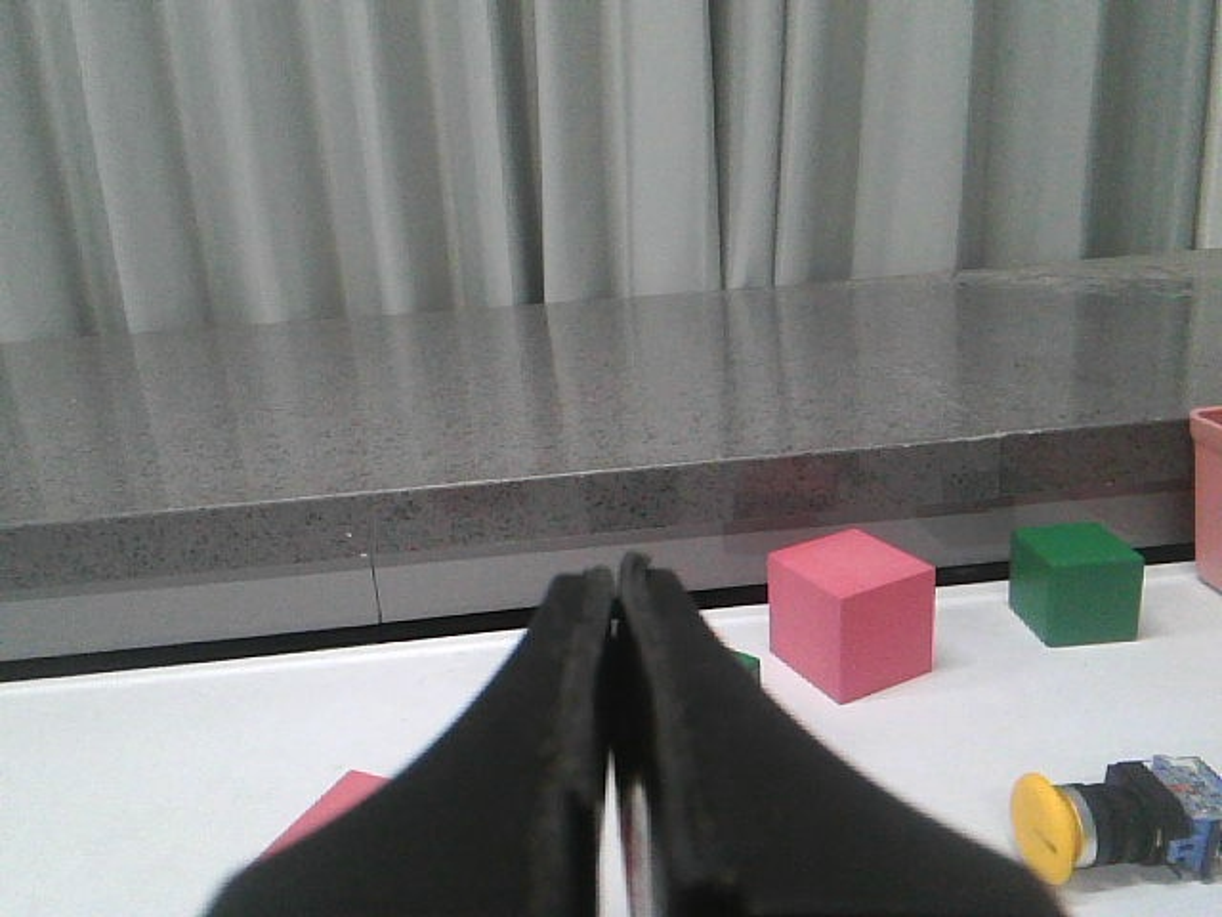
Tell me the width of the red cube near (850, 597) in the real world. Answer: Probably around 82 mm.
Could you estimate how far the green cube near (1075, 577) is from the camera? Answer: I'd say 490 mm.
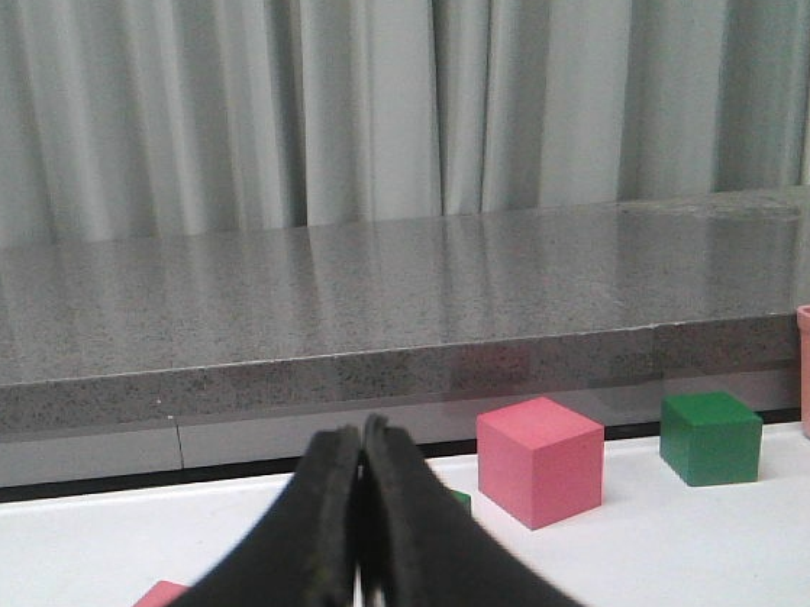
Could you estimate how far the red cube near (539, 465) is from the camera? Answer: I'd say 454 mm.
